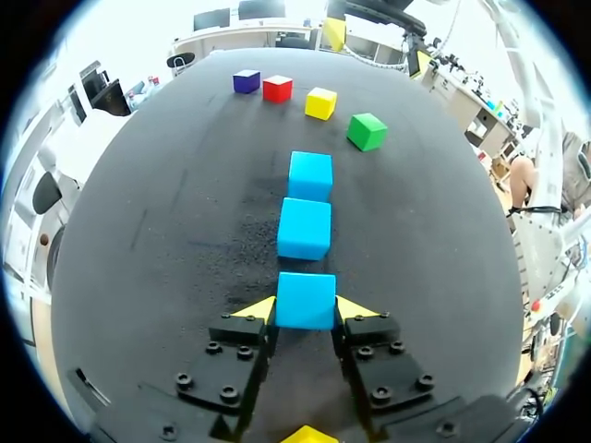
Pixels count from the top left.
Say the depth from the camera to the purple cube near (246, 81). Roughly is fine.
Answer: About 22 cm from the camera.
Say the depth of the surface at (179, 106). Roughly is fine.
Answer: About 22 cm from the camera.
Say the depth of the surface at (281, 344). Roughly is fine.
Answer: About 11 cm from the camera.
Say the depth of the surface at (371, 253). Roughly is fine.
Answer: About 14 cm from the camera.
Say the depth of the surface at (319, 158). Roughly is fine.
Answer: About 14 cm from the camera.
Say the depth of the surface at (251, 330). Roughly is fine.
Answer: About 7 cm from the camera.
